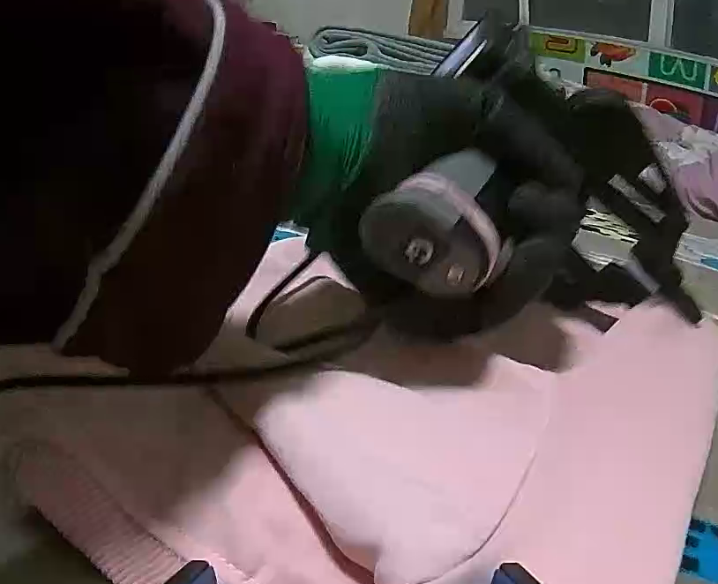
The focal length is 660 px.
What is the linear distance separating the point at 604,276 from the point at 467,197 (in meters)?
0.139

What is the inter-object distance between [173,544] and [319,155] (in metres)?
0.123

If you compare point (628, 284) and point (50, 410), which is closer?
point (50, 410)

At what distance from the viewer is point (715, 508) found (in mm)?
192

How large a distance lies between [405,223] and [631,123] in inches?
5.27

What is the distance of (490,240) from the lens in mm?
208

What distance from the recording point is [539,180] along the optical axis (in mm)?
238

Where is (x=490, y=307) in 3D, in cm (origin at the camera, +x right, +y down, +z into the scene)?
(4.5, 0.5, 22.6)

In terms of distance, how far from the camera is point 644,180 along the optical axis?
0.953 feet

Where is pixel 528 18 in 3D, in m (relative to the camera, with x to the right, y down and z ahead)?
(0.499, -0.841, 1.822)

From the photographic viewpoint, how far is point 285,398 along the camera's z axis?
19.7 cm

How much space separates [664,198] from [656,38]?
167.9 centimetres

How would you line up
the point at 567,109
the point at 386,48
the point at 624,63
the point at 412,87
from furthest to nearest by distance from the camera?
the point at 624,63
the point at 386,48
the point at 567,109
the point at 412,87

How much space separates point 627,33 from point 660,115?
281mm

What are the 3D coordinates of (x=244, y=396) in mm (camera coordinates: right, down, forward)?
(-36, 32, 202)

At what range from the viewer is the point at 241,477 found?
17.8cm

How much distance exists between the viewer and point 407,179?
0.703 feet

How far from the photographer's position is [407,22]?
6.766 ft

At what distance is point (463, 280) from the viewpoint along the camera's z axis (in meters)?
0.209

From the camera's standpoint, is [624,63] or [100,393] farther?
[624,63]

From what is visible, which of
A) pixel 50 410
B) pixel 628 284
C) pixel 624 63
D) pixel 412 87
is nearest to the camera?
pixel 50 410

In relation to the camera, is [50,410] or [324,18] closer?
[50,410]

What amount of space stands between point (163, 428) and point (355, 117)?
11.5cm
